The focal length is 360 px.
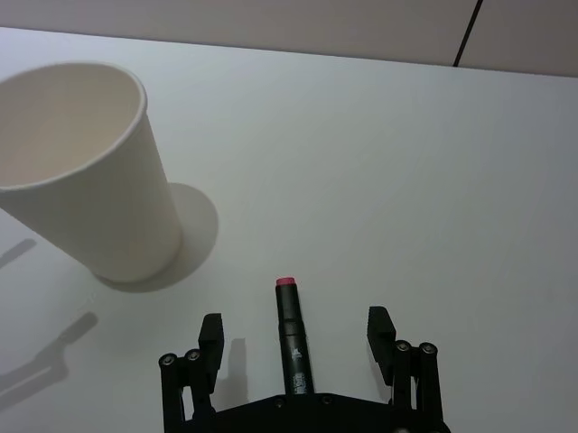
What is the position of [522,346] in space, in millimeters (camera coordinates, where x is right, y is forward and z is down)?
(137, 204, 76)

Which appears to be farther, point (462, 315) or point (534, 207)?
point (534, 207)

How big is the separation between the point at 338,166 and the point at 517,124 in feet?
0.539

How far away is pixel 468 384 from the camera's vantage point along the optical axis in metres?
0.194

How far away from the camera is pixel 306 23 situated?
351 millimetres

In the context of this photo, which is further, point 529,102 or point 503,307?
point 529,102

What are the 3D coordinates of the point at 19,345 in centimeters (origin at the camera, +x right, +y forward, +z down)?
(-15.8, 20.8, 7.7)

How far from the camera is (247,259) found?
239mm

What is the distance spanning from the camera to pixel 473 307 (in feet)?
0.716

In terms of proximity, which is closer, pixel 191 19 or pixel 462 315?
pixel 462 315

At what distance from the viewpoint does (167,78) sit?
36.0cm

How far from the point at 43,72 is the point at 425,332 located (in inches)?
9.93

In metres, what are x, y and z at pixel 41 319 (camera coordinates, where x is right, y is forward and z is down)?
(-0.151, 0.217, 0.064)

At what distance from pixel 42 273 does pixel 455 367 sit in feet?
0.866

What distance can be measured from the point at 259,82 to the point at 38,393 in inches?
11.73

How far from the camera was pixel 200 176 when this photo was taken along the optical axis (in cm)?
28.1

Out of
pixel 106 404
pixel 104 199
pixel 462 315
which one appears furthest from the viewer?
pixel 462 315

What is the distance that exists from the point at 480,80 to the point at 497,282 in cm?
21.2

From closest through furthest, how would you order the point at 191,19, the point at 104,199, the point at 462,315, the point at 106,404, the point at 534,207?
1. the point at 104,199
2. the point at 106,404
3. the point at 462,315
4. the point at 534,207
5. the point at 191,19

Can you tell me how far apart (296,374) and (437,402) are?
7.7 centimetres

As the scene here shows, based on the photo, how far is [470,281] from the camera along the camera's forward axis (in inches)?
8.96

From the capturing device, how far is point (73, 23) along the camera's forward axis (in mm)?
400

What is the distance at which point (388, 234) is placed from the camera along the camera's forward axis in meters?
0.249
